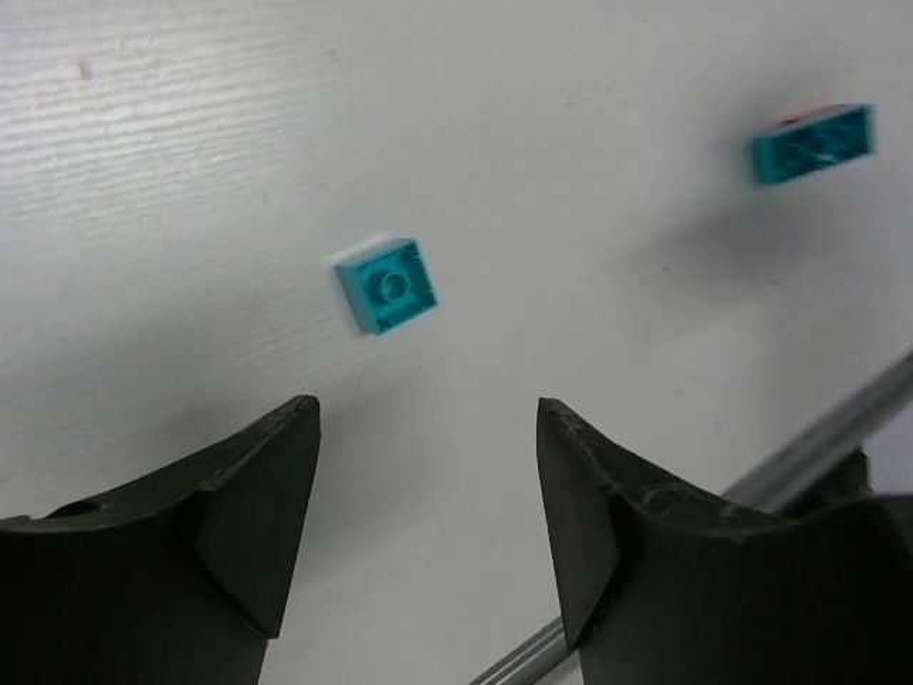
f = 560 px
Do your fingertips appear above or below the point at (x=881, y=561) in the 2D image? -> In the 2D image, the fingertips are above the point at (x=881, y=561).
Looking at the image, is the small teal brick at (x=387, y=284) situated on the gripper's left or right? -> My answer: left.
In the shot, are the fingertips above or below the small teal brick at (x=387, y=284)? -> In the shot, the fingertips are below the small teal brick at (x=387, y=284).
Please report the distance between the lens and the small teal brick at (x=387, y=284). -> The small teal brick at (x=387, y=284) sits about 9.7 inches away.
